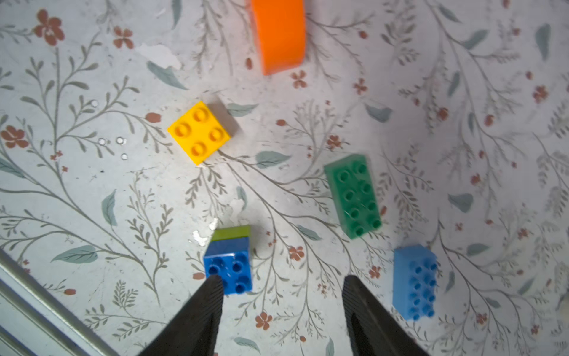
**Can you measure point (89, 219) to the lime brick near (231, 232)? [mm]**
115mm

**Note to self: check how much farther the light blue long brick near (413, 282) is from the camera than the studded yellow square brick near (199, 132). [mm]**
46mm

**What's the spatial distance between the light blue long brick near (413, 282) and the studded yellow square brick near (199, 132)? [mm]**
231mm

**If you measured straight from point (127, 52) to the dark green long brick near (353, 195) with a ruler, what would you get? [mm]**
203mm

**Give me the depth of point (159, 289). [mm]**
180mm

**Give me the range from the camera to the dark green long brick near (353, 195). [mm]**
166mm

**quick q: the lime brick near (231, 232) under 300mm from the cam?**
yes

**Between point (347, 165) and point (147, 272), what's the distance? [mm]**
195mm

